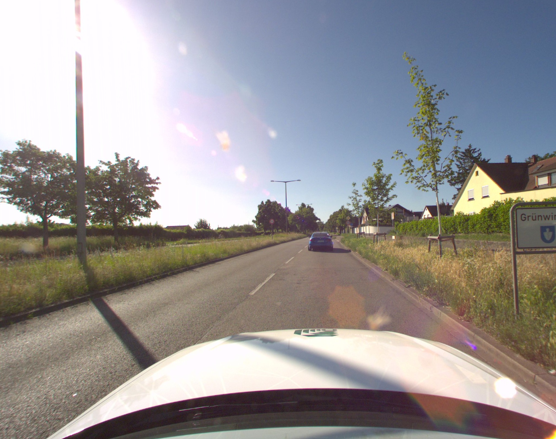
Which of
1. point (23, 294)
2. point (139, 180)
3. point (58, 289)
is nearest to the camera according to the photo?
point (23, 294)

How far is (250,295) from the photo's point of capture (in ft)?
20.8

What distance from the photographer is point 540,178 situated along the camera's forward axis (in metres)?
20.7

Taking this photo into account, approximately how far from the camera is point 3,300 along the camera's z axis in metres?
5.69

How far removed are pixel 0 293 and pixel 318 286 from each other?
6.57 m

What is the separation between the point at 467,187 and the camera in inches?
1110

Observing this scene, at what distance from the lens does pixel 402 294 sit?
19.3 ft

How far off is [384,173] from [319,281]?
1119 centimetres

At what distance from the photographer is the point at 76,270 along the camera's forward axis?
7.74m

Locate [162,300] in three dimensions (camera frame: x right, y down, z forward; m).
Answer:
(-2.53, 1.82, 6.28)

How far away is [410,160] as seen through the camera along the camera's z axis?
856 centimetres

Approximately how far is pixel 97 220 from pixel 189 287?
34514 millimetres

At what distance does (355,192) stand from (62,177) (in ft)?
94.9

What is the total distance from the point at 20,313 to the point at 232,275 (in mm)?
5109

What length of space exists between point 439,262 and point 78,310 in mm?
8066

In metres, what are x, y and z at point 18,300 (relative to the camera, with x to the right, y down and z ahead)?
(-4.89, 1.55, 5.70)

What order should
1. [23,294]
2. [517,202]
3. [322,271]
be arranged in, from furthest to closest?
[517,202], [322,271], [23,294]

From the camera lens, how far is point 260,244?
2452 centimetres

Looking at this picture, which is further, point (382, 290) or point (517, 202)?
point (517, 202)

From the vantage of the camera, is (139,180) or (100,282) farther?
(139,180)

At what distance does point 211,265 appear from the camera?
12472mm

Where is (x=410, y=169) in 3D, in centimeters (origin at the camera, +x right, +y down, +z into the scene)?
(464, -171, 863)

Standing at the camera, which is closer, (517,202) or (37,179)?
(517,202)
